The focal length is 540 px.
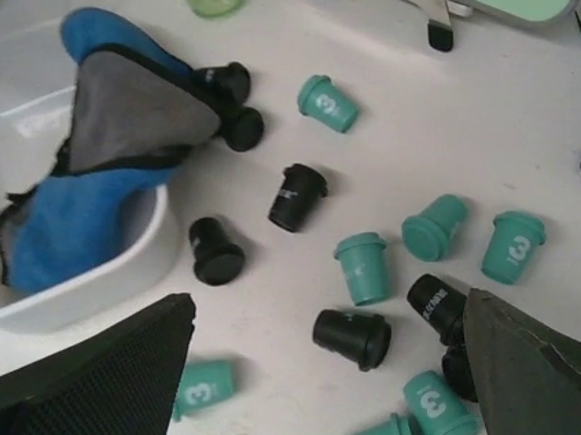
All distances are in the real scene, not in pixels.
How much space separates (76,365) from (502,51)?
1.492ft

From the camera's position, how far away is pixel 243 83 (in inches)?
17.86

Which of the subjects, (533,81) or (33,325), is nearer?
(33,325)

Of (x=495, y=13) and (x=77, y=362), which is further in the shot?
(x=495, y=13)

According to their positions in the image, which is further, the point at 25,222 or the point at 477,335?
the point at 25,222

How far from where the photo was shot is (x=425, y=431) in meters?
0.297

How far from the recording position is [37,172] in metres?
0.460

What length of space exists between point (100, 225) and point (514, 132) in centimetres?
31.0

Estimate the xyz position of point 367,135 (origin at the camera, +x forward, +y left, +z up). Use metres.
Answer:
(0.433, -0.062, 0.066)

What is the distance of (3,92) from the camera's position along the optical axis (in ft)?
1.584

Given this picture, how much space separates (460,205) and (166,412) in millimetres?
283

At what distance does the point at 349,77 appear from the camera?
465mm

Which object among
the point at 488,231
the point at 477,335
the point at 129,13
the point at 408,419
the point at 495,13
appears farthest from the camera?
the point at 129,13

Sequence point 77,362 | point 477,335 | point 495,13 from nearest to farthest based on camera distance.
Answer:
point 77,362
point 477,335
point 495,13

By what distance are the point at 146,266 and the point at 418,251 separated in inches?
7.17

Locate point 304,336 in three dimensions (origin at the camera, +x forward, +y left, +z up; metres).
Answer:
(0.358, -0.010, -0.080)

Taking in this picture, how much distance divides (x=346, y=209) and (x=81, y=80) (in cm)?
22.0

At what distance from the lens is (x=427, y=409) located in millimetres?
298

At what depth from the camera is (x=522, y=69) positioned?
17.46 inches

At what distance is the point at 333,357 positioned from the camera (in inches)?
13.71

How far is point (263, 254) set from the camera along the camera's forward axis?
0.393 meters

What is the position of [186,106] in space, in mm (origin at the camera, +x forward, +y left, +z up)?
(386, 72, 77)

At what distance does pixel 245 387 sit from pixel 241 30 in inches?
12.93
